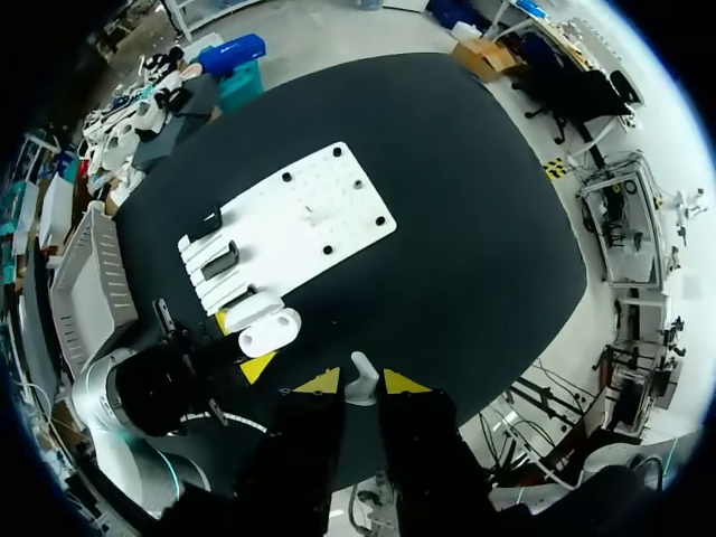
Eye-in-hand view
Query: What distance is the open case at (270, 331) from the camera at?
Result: about 159 millimeters
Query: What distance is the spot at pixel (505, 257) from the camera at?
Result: about 347 millimeters
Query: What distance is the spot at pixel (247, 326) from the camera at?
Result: about 157 millimeters
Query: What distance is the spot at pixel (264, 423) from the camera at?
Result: about 306 millimeters
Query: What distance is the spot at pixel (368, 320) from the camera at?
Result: about 322 millimeters
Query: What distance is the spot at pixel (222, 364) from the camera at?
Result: about 161 millimeters
